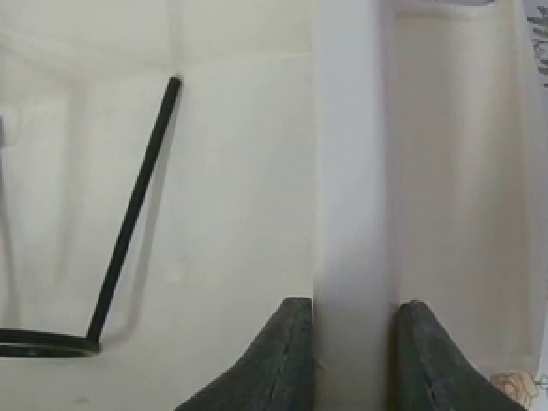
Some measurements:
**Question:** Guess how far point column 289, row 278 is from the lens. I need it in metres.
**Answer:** The depth is 0.342 metres.

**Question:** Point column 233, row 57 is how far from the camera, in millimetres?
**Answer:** Point column 233, row 57 sits about 361 millimetres away.

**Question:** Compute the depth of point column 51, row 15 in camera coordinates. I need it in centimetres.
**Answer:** I'd say 33.7 centimetres.

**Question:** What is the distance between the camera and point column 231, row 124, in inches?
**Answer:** I'd say 14.3 inches.

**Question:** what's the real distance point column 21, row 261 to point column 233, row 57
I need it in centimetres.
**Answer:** Straight line: 13.9 centimetres.

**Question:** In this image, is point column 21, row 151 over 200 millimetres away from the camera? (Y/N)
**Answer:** Y

